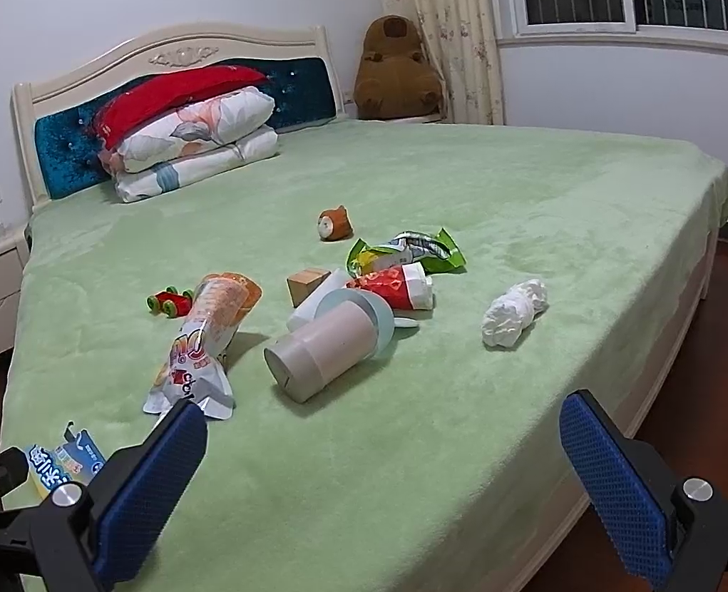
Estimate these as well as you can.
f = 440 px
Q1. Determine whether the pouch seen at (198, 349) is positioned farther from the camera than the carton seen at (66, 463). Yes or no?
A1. Yes.

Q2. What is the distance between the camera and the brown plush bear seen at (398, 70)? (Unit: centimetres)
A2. 231.0 centimetres.

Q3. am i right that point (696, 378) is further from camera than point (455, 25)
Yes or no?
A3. No.

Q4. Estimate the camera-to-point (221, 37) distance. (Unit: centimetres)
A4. 188.2 centimetres.

